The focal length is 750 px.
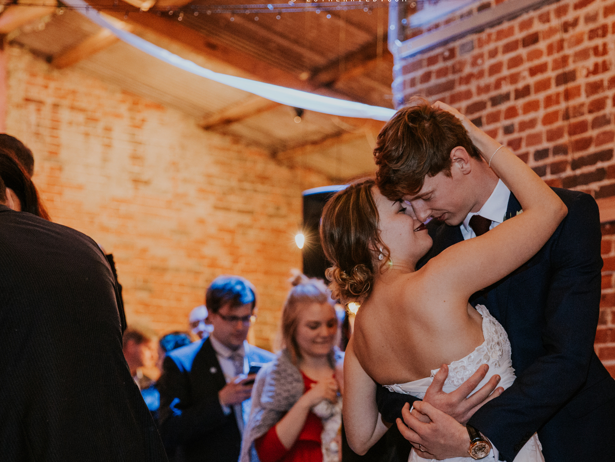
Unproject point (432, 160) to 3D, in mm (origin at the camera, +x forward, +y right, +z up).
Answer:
(2101, 352, 200)

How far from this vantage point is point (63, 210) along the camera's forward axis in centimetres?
980

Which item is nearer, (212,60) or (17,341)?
(17,341)

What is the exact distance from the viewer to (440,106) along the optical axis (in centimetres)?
215

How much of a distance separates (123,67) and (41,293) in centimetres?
859

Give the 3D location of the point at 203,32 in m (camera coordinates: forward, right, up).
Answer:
(8.33, -1.14, 2.17)

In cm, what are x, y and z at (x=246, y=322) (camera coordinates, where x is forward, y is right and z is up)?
(387, -31, -47)

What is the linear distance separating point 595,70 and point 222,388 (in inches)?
104

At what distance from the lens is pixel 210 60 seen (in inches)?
340

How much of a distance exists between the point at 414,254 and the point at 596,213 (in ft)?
1.69

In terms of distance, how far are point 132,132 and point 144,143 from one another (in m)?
0.22

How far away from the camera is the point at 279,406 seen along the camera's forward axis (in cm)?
333

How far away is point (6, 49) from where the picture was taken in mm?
9653

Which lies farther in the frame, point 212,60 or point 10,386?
point 212,60

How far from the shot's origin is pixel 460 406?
6.03 ft

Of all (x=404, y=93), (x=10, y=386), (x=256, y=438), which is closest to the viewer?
(x=10, y=386)

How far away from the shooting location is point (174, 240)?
411 inches

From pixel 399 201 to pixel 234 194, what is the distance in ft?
29.7

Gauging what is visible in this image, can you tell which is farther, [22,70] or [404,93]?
[22,70]

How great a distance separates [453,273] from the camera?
1.80 meters

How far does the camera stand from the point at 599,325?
3939 millimetres

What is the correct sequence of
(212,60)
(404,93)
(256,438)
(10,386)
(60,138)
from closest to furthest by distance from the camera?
(10,386) → (256,438) → (404,93) → (212,60) → (60,138)

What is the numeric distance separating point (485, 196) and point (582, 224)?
12.5 inches
